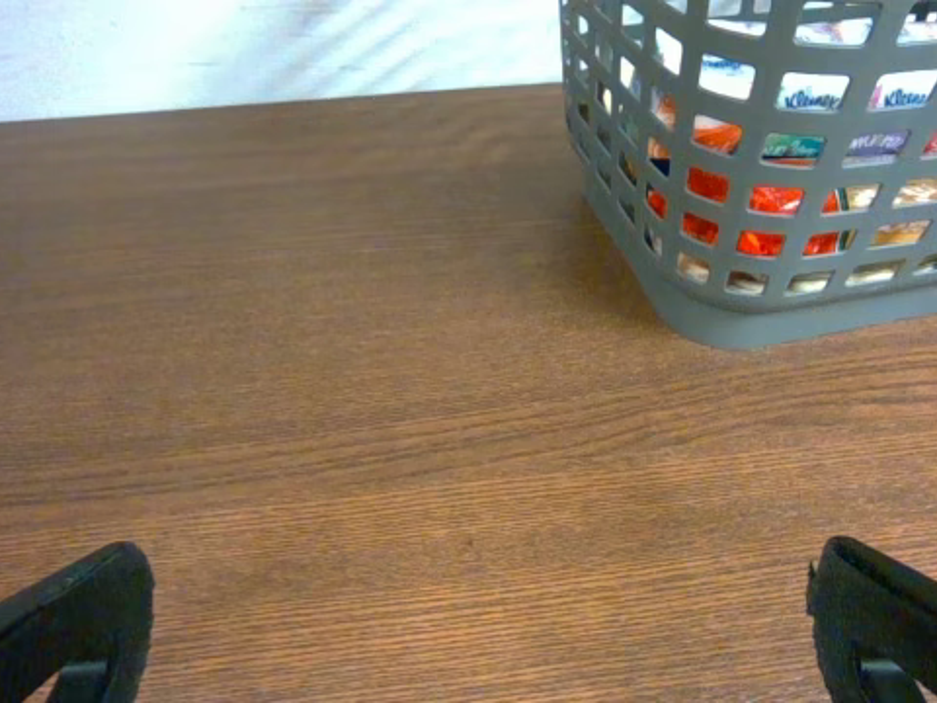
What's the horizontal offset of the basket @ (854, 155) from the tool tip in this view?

right by 14.1 centimeters

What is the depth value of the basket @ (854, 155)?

25.2 centimeters

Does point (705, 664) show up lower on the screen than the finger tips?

yes

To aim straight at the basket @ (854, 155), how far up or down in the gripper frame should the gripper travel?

up by 3.2 centimeters

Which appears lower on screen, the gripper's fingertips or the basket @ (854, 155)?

the gripper's fingertips

